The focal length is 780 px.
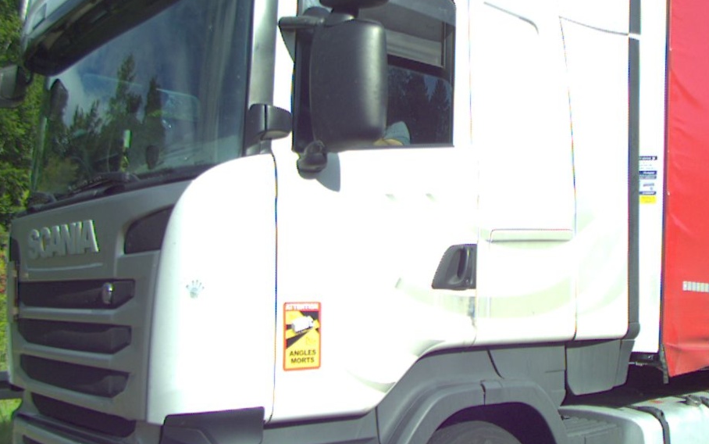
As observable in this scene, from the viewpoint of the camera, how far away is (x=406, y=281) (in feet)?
10.2

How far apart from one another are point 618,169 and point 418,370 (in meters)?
1.75

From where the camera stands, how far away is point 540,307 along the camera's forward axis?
3662 mm

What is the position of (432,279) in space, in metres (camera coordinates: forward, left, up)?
(3.23, -0.32, -0.23)

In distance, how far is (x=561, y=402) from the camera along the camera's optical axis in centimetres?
472

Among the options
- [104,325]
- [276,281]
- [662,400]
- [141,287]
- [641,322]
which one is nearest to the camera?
[276,281]

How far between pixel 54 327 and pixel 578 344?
262 centimetres

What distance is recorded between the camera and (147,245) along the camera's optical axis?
301 centimetres

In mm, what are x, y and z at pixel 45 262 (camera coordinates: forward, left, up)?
(3928, 1560, -198)

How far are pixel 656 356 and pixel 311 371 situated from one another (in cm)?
244

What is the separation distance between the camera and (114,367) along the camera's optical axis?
3.21 metres

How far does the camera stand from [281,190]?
2.83 metres

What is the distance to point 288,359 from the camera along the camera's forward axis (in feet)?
9.10

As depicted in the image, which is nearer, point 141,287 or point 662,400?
point 141,287

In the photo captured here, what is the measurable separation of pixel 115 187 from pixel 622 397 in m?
3.13

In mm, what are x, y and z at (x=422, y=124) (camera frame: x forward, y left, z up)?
(3553, -305, 417)

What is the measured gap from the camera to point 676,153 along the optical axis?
445 cm

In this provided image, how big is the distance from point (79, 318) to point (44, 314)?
0.48 m

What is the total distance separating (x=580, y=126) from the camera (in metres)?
3.95

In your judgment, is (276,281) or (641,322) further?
(641,322)

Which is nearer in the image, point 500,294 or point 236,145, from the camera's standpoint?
point 236,145

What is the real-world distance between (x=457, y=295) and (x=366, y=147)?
75 cm

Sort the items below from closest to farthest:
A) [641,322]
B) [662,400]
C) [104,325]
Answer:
[104,325], [641,322], [662,400]
